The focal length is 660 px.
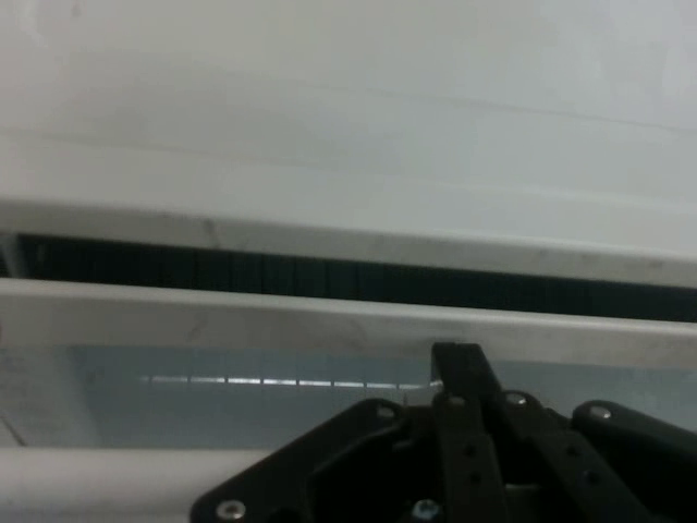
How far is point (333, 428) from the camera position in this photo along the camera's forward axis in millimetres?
126

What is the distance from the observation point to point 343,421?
0.128 meters
